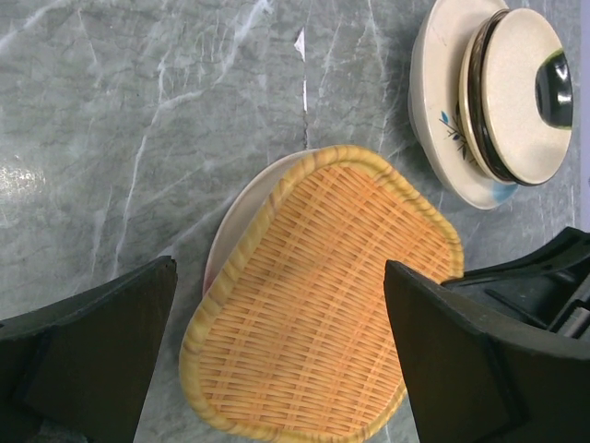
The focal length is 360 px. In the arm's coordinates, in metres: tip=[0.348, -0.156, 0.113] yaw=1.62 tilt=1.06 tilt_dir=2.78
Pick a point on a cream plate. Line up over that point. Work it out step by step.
Cream plate: pixel (531, 147)
Where the gripper would land: (194, 256)
Gap right in the picture ≈ 0.283 m
Gap up in the picture ≈ 0.101 m
Picture right, in the arm's axes = (cos(yaw), sin(yaw)) = (cos(1.62), sin(1.62)) = (-0.049, 0.999)
Picture up, in the arm's axes = (-sin(yaw), cos(yaw)) = (-0.999, -0.049)
Move = gap right × picture right + gap up × picture up = 0.283 × (-0.049, 0.999) + 0.101 × (-0.999, -0.049) = (-0.115, 0.278) m
Goal = tip + move = (0.348, -0.156) + (-0.115, 0.278) = (0.233, 0.122) m
Length of the move = √((-0.115)² + 0.278²) = 0.301 m
Lined up already (within 0.02 m)? 0.301 ≥ 0.02, so no
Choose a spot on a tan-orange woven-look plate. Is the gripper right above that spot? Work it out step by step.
Tan-orange woven-look plate: pixel (289, 355)
Where the gripper would land: (194, 256)
Gap right in the picture ≈ 0.061 m
Gap up in the picture ≈ -0.067 m
Picture right, in the arm's axes = (cos(yaw), sin(yaw)) = (cos(1.62), sin(1.62)) = (-0.049, 0.999)
Picture up, in the arm's axes = (-sin(yaw), cos(yaw)) = (-0.999, -0.049)
Move = gap right × picture right + gap up × picture up = 0.061 × (-0.049, 0.999) + (-0.067) × (-0.999, -0.049) = (0.064, 0.064) m
Goal = tip + move = (0.348, -0.156) + (0.064, 0.064) = (0.412, -0.092) m
Length of the move = √(0.064² + 0.064²) = 0.091 m
Lined up (within 0.02 m)? 0.091 ≥ 0.02, so no
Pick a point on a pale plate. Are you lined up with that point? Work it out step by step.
Pale plate: pixel (452, 22)
Where the gripper would land: (194, 256)
Gap right in the picture ≈ 0.196 m
Gap up in the picture ≈ 0.200 m
Picture right, in the arm's axes = (cos(yaw), sin(yaw)) = (cos(1.62), sin(1.62)) = (-0.049, 0.999)
Picture up, in the arm's axes = (-sin(yaw), cos(yaw)) = (-0.999, -0.049)
Move = gap right × picture right + gap up × picture up = 0.196 × (-0.049, 0.999) + 0.200 × (-0.999, -0.049) = (-0.209, 0.186) m
Goal = tip + move = (0.348, -0.156) + (-0.209, 0.186) = (0.139, 0.030) m
Length of the move = √((-0.209)² + 0.186²) = 0.280 m
Lined up (within 0.02 m)? 0.280 ≥ 0.02, so no
